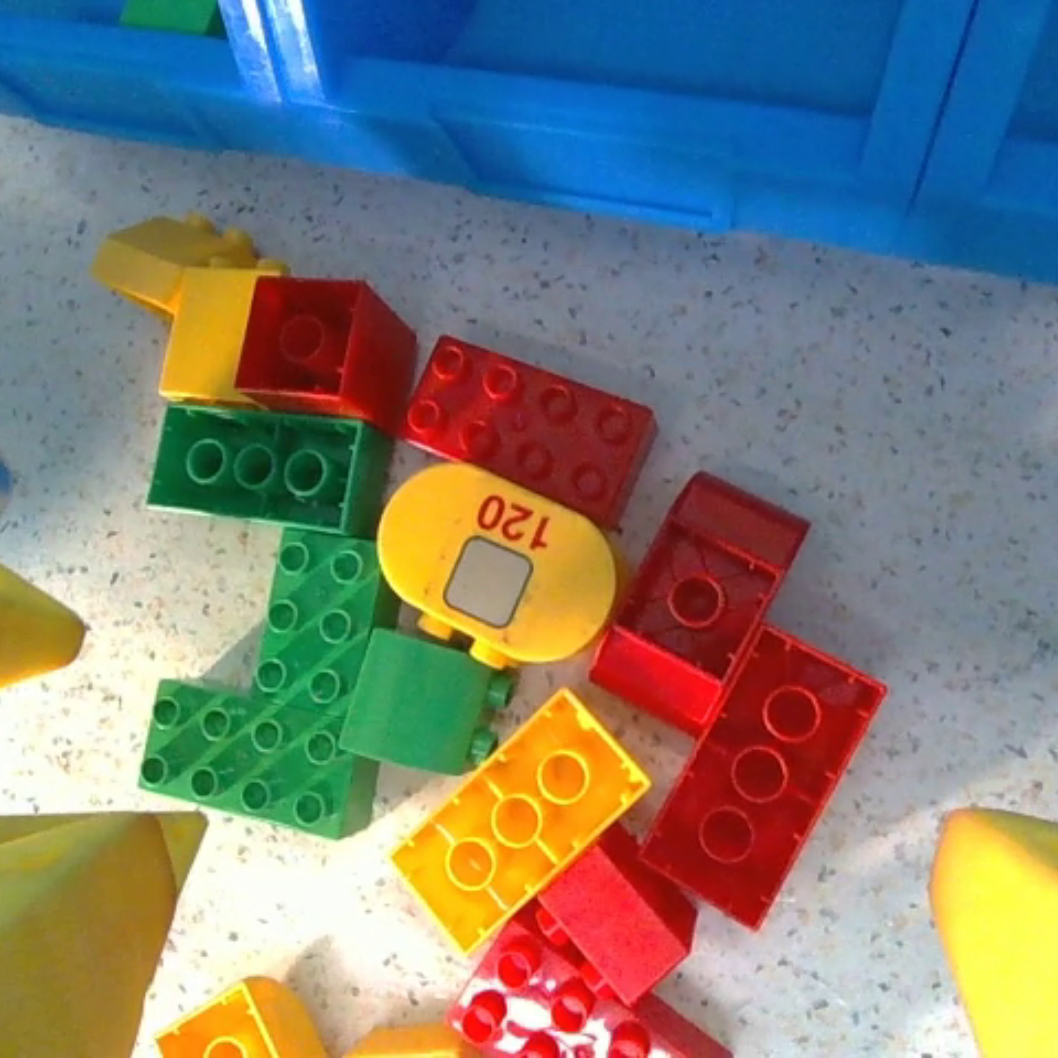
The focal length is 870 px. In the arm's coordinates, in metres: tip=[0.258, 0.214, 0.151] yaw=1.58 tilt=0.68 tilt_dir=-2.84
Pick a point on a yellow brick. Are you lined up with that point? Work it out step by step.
Yellow brick: at (560, 781)
Where the gripper would land if it went straight down: (665, 764)
Gap right in the picture ≈ -0.024 m
Gap up in the picture ≈ -0.003 m
Picture right, in the arm's axes = (cos(yaw), sin(yaw)) = (cos(1.58), sin(1.58)) = (-0.009, 1.000)
Picture up, in the arm's axes = (-sin(yaw), cos(yaw)) = (-1.000, -0.009)
Move = gap right × picture right + gap up × picture up = -0.024 × (-0.009, 1.000) + (-0.003) × (-1.000, -0.009) = (0.003, -0.024) m
Target = tip + move = (0.258, 0.214) + (0.003, -0.024) = (0.261, 0.190) m
Distance to move = √(0.003² + (-0.024)²) = 0.024 m
Lined up (within 0.02 m)? 0.024 ≥ 0.02, so no
